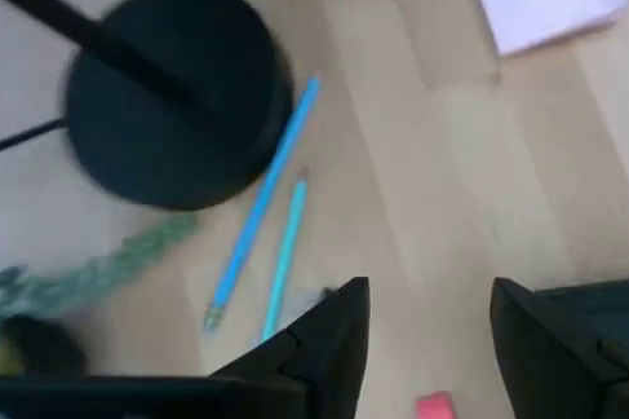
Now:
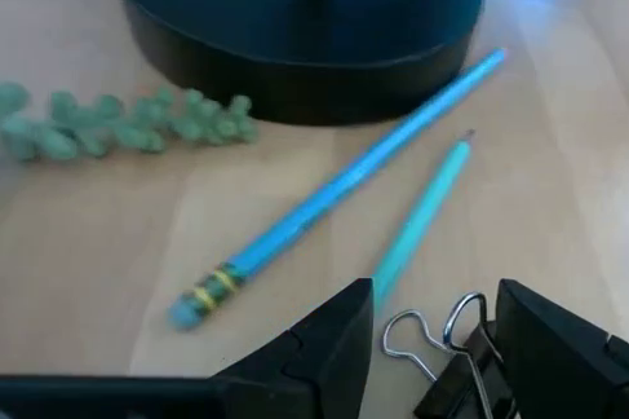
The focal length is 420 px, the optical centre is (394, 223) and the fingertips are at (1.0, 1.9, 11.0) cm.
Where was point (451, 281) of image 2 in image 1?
[314, 280]
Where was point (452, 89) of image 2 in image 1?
[289, 133]
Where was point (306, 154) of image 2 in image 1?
[224, 224]
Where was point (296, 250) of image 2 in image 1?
[238, 285]
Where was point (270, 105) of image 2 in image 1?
[195, 205]
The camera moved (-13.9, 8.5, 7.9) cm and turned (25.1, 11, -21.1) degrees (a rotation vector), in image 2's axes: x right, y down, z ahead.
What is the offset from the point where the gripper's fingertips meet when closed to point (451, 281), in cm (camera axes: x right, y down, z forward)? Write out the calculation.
In image 1: (314, 280)
Lens distortion: small
Without the rotation = (314, 280) rotated by (-25.1, -11, 21.1) degrees = (148, 440)
Disparity in x = 148 − 451 = -303 px
Pixels from centre = 148 − 394 = -246 px
Depth = (focal length × move right − pixels from centre × move ahead) ÷ disparity = (420 × (-13.9) − (-246) × 7.9) ÷ (-303) = (-5838 − (-1943.4)) ÷ (-303) = -3894.6 ÷ (-303) = 12.9 cm
Right of the camera = (x − centre x) × depth ÷ focal length = (451 − 394) × 12.9 ÷ 420 = 1.8 cm
Down from the camera = (y − centre y) × depth ÷ focal length = (281 − 223) × 12.9 ÷ 420 = 1.8 cm
From the fingertips = (right, down, depth) − fingertips = (1.8, 1.8, 12.9) − (1.0, 1.9, 11.0) = (0.8, -0.1, 1.9) cm
If I closed now, would that point be between the fingertips? no
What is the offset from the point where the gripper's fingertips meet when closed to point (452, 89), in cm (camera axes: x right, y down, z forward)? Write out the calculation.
In image 1: (289, 133)
Lens distortion: small
Without the rotation = (289, 133) rotated by (-25.1, -11, 21.1) degrees = (209, 267)
Disparity in x = 209 − 452 = -243 px
Pixels from centre = 209 − 394 = -185 px
Depth = (focal length × move right − pixels from centre × move ahead) ÷ disparity = (420 × (-13.9) − (-185) × 7.9) ÷ (-243) = (-5838 − (-1461.5)) ÷ (-243) = -4376.5 ÷ (-243) = 18.0 cm
Right of the camera = (x − centre x) × depth ÷ focal length = (452 − 394) × 18.0 ÷ 420 = 2.5 cm
Down from the camera = (y − centre y) × depth ÷ focal length = (89 − 223) × 18.0 ÷ 420 = -5.7 cm
From the fingertips = (right, down, depth) − fingertips = (2.5, -5.7, 18.0) − (1.0, 1.9, 11.0) = (1.5, -7.6, 7.0) cm
If I closed now, would that point be between the fingertips? no
